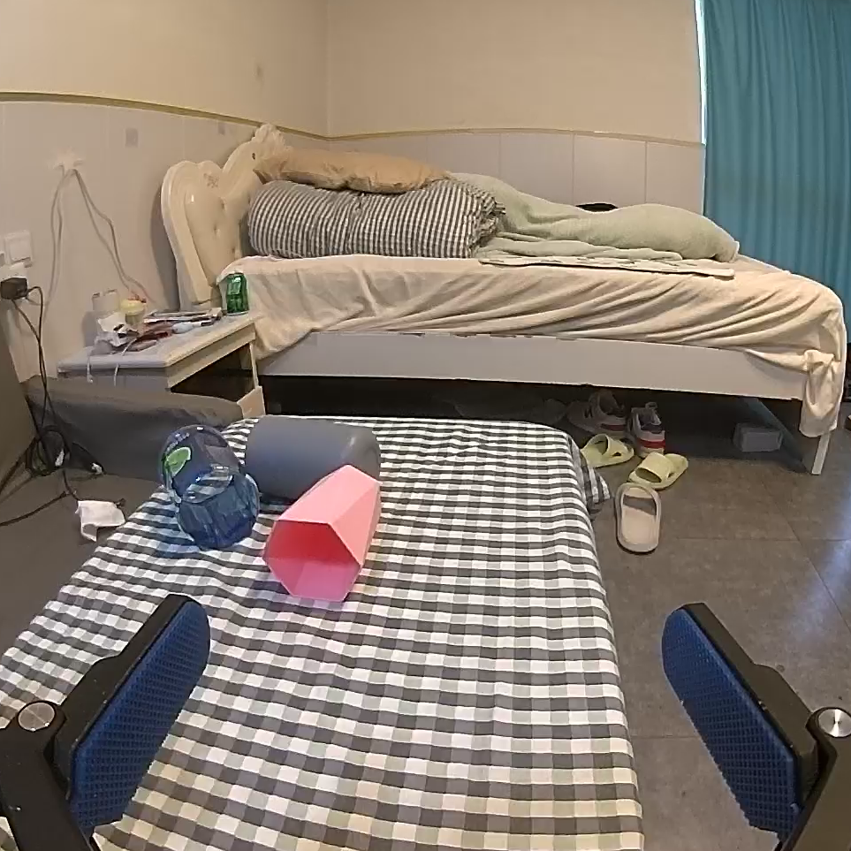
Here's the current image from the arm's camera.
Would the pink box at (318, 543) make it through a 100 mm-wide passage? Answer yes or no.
Yes.

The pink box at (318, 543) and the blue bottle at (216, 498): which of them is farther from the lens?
The blue bottle.

